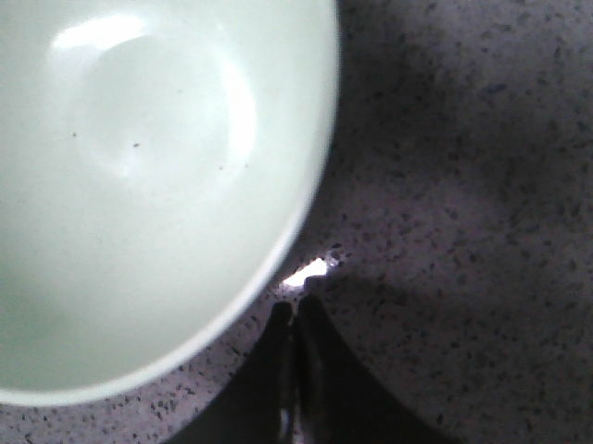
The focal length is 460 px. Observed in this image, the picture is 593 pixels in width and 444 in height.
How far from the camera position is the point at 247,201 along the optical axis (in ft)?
0.41

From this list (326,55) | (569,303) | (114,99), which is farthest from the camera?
(114,99)

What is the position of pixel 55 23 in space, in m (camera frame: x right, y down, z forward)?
(-0.075, -0.059, 0.145)

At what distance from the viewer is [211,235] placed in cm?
12.6

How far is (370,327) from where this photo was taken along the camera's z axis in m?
0.13

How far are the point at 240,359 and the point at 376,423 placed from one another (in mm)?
84

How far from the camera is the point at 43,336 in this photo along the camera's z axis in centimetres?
11.0

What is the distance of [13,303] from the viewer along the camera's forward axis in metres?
0.12

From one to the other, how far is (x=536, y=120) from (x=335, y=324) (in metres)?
0.08

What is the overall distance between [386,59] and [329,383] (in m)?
0.09

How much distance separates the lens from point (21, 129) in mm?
146

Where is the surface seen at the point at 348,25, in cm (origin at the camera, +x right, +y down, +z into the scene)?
(1.6, -5.4, 13.4)

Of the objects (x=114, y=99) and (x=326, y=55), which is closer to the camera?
(x=326, y=55)

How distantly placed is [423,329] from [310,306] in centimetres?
4.1

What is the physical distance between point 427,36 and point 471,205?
0.05 m

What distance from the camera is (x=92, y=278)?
128 millimetres

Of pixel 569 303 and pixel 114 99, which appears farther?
pixel 114 99

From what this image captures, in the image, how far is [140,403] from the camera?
148 millimetres

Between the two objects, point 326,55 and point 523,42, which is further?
point 523,42

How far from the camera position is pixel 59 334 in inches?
4.36

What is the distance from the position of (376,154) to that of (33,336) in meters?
0.10

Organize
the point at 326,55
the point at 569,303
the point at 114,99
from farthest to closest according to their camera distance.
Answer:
the point at 114,99, the point at 569,303, the point at 326,55

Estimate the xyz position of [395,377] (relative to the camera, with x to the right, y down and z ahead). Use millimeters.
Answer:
(29, 48, 132)
